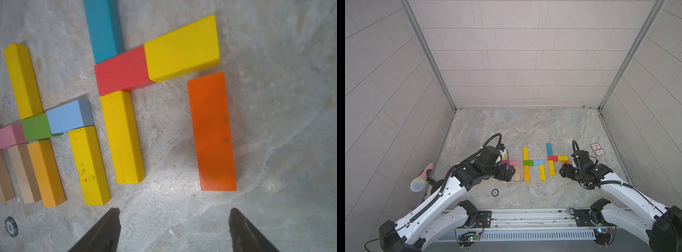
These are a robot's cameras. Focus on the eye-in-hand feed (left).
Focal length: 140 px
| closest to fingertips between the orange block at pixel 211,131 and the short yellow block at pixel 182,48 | The orange block. |
